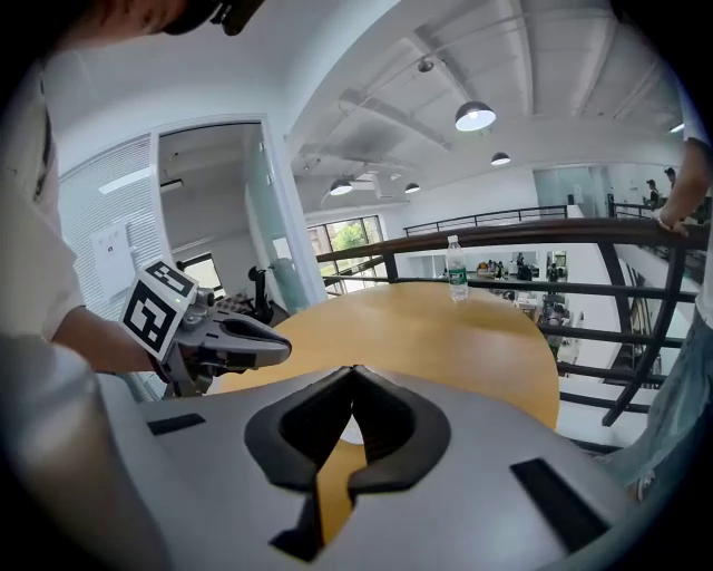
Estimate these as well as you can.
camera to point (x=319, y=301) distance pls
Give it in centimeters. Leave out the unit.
148.3
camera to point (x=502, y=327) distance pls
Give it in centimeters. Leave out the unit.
35.1
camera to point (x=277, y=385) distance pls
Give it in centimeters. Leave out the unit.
7.5
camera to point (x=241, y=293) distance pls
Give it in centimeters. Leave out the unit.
236.6
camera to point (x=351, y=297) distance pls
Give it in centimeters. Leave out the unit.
91.1
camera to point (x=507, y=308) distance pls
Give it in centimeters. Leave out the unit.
40.9
